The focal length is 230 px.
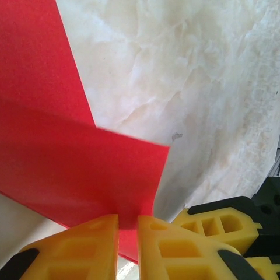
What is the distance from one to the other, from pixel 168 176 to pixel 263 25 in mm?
224

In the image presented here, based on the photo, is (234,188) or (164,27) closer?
(164,27)

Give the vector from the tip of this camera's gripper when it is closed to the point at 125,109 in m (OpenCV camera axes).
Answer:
(-0.003, -0.050, 0.025)

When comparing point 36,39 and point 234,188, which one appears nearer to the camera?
point 36,39

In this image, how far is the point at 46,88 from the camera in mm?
80

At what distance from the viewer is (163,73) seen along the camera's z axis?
0.137 metres

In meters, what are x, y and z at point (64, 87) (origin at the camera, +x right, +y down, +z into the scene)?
(-0.029, -0.020, 0.086)

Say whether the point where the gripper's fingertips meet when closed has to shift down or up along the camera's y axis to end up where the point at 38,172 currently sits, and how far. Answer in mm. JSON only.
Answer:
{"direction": "up", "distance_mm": 24}

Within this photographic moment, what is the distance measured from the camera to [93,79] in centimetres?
9.8

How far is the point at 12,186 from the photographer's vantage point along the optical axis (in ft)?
0.252

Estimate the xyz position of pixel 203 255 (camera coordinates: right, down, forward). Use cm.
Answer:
(1.7, 3.1, 6.3)

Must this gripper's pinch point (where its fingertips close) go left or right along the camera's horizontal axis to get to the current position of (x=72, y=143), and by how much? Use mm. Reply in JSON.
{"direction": "left", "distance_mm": 19}

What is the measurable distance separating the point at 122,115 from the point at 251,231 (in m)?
0.087

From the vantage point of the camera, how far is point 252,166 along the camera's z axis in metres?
0.372

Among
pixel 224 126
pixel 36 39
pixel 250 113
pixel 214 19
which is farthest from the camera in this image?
pixel 250 113

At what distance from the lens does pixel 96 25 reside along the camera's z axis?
0.308ft

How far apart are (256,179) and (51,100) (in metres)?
0.429

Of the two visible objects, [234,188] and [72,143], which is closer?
[72,143]

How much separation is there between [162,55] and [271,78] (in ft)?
0.942

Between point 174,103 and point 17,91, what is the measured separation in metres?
0.103

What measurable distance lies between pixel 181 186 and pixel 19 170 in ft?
0.445

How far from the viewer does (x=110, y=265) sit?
0.066 m

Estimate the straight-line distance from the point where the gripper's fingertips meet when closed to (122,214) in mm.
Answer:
6

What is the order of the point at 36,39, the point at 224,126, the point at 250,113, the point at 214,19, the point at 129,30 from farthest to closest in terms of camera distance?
the point at 250,113
the point at 224,126
the point at 214,19
the point at 129,30
the point at 36,39

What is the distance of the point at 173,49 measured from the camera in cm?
14.1

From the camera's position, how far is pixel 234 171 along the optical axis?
0.298 meters

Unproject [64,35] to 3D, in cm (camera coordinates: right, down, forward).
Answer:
(-2.8, -3.8, 8.2)
